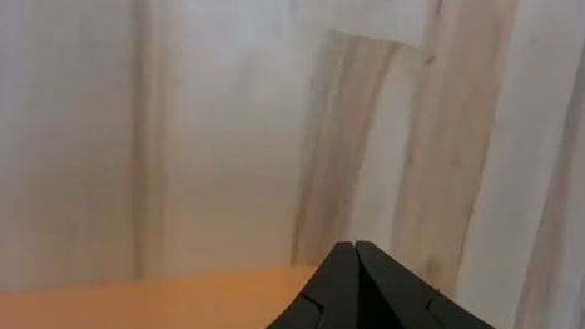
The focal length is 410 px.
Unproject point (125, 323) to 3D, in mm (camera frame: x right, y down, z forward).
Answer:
(-58, 55, 141)

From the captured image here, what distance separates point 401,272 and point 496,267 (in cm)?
13.8

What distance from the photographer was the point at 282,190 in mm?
149

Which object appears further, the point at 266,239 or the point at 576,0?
the point at 576,0

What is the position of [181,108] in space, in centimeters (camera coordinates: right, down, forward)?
(-3.5, -1.8, 13.3)

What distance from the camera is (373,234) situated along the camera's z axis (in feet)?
0.543

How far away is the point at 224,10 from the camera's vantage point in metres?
0.131

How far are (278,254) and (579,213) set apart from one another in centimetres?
16.5

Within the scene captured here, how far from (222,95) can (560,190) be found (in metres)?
0.172

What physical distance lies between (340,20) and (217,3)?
42mm

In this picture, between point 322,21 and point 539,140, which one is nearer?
point 322,21

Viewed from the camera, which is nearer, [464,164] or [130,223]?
[130,223]

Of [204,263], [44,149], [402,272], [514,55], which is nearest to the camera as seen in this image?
[402,272]

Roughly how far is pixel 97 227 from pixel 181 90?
5.1 centimetres

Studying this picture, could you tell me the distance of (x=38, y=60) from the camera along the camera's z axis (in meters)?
0.119

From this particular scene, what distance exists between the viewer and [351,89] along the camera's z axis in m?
0.149

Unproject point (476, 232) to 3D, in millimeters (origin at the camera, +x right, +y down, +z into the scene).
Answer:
(86, 32, 183)

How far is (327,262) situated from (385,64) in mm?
89

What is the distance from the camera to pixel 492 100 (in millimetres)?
170

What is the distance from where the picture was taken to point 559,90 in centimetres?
18.0

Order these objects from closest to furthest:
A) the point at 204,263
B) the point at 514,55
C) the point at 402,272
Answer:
1. the point at 402,272
2. the point at 204,263
3. the point at 514,55

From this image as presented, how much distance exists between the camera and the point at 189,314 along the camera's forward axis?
14.8cm

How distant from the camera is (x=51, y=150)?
0.124 m
